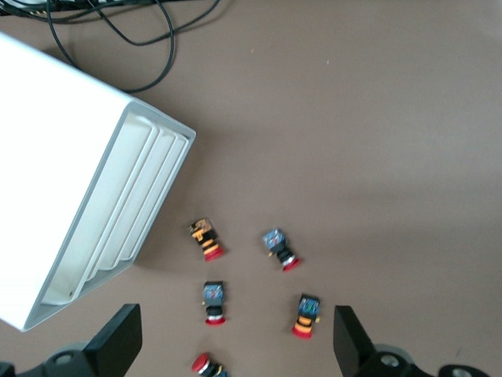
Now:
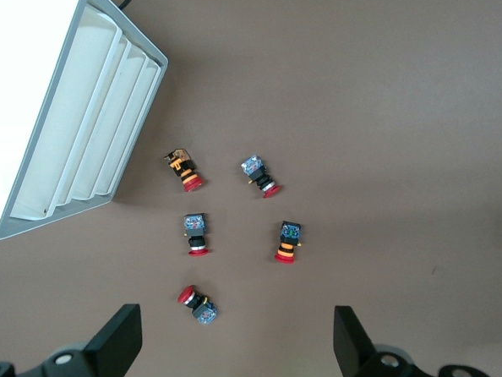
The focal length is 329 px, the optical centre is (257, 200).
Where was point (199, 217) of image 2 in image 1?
[218, 287]
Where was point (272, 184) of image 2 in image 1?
[293, 258]
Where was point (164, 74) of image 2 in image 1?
[191, 145]
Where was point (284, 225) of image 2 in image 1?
[303, 299]
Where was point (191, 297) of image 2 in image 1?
[205, 367]
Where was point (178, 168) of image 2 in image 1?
[200, 239]
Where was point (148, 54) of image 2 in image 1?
[177, 132]
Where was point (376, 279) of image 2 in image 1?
hidden
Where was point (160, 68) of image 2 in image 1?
[188, 141]
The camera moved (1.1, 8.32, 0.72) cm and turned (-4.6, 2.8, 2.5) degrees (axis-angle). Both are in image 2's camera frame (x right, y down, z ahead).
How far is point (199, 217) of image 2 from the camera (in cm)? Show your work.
In image 1: (218, 287)
Lens distortion: small
Without the rotation = (218, 287) rotated by (4.6, -2.8, -2.5) degrees = (206, 262)
Parallax in y = 262 − 217 = 45 px
Pixels from centre = 262 − 200 = 62 px
Depth = (focal length × move down − pixels from centre × move ahead) / parallax = (329 × 8.32 − 62 × 0.72) / 45 = (2737.28 − 44.64) / 45 = 2692.64 / 45 = 59.8 cm
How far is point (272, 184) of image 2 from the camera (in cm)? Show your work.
In image 1: (293, 258)
Lens distortion: small
Without the rotation = (293, 258) rotated by (4.6, -2.8, -2.5) degrees = (278, 230)
Parallax in y = 230 − 184 = 46 px
Pixels from centre = 230 − 200 = 30 px
Depth = (focal length × move down − pixels from centre × move ahead) / parallax = (329 × 8.32 − 30 × 0.72) / 46 = (2737.28 − 21.6) / 46 = 2715.68 / 46 = 59.0 cm
